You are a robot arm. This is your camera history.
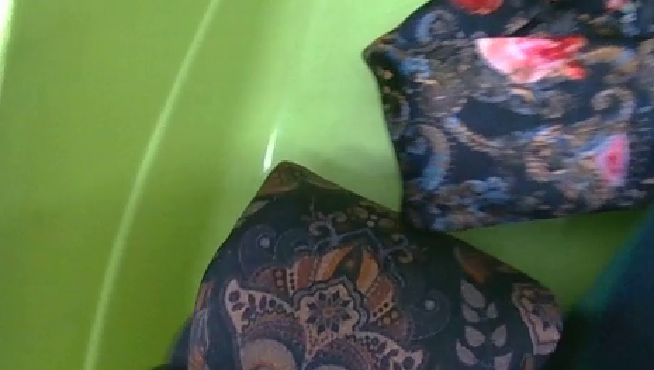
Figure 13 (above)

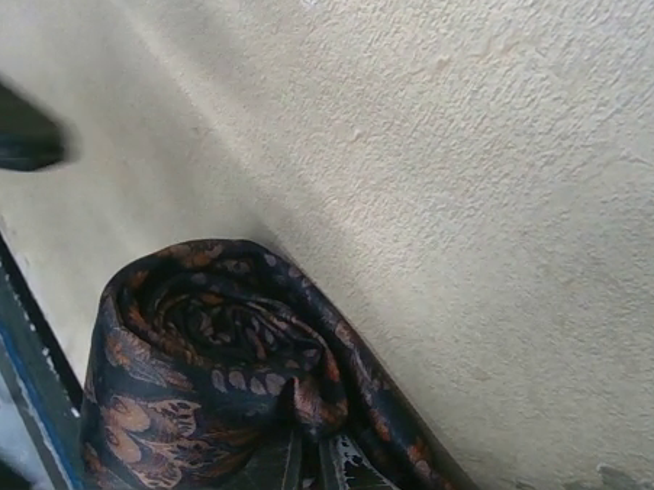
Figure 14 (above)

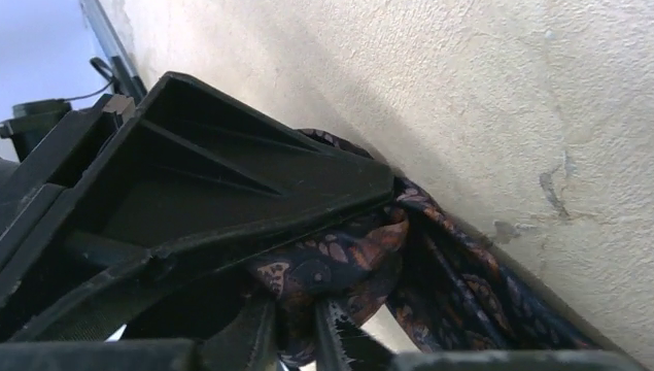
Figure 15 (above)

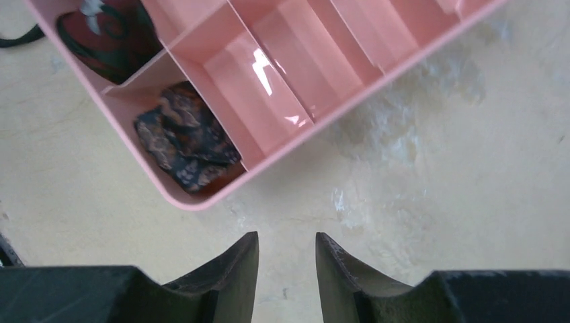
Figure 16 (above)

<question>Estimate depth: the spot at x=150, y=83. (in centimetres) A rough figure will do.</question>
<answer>About 24 cm</answer>
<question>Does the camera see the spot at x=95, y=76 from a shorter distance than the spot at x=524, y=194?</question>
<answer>Yes</answer>
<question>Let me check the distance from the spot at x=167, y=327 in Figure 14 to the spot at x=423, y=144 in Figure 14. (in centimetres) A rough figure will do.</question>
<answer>About 6 cm</answer>
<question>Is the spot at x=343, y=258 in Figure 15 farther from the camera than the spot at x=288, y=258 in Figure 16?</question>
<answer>No</answer>
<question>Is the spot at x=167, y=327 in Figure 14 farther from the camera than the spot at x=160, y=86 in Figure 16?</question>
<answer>No</answer>
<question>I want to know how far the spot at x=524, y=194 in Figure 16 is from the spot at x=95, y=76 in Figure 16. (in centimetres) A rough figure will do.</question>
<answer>About 39 cm</answer>
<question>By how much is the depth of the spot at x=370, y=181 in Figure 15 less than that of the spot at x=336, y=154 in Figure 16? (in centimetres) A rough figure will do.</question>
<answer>14 cm</answer>
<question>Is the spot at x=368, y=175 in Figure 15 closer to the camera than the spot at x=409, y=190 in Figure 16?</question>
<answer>Yes</answer>
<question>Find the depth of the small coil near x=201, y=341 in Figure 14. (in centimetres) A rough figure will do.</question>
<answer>About 13 cm</answer>
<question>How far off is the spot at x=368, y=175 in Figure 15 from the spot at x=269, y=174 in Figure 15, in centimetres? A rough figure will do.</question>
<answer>About 3 cm</answer>
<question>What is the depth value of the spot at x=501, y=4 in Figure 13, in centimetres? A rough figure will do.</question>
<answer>About 13 cm</answer>
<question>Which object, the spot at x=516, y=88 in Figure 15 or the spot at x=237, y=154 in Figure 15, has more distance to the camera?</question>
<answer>The spot at x=237, y=154 in Figure 15</answer>
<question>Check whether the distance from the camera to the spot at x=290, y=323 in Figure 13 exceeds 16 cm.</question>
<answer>No</answer>
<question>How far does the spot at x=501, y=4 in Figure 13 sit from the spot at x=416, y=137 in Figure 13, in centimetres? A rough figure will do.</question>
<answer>About 3 cm</answer>
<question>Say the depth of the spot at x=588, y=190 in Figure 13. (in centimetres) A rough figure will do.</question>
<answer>About 12 cm</answer>
